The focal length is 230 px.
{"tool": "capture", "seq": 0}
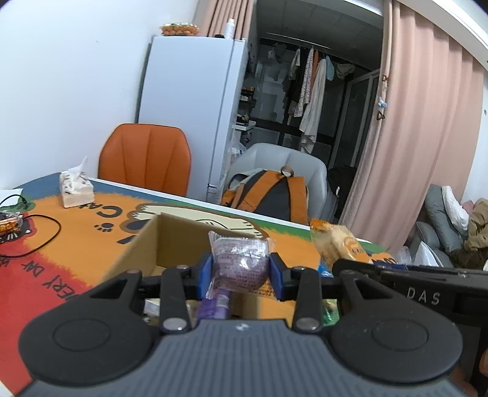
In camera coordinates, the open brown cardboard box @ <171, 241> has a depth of 0.33 meters.
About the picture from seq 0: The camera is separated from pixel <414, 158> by 1.47 meters.
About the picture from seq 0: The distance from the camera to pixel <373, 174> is 1.54 meters.
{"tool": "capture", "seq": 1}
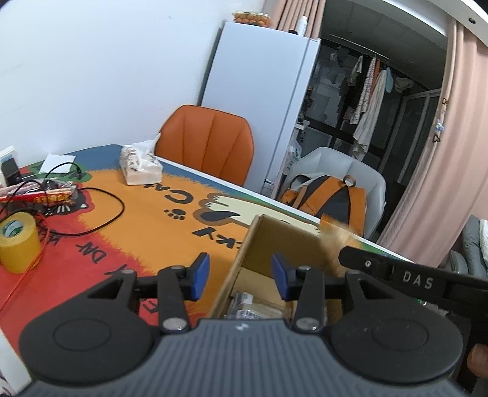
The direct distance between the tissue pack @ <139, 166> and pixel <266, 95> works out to 0.85 meters.
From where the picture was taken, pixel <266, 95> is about 1.08 meters away.
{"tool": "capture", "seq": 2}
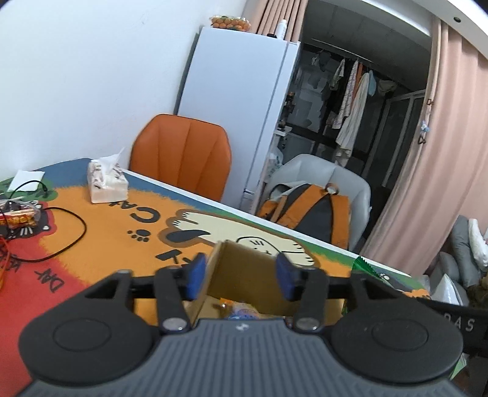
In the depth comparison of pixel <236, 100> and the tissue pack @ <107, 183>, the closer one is the tissue pack @ <107, 183>.
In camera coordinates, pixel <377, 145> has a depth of 2.76 meters.
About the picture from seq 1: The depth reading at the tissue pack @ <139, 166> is 0.48 meters.
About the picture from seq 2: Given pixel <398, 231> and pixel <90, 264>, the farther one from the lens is pixel <398, 231>.
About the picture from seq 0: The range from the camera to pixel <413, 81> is 1.25 meters.
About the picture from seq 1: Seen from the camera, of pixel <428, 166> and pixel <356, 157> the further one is pixel <356, 157>.
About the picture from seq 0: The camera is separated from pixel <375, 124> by 1.41 meters.
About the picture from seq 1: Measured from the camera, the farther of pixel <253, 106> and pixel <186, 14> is pixel <253, 106>.
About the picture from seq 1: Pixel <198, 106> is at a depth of 1.10 meters.
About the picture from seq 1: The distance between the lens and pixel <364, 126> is 2.22 meters.
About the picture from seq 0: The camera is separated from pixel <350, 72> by 2.27 meters.
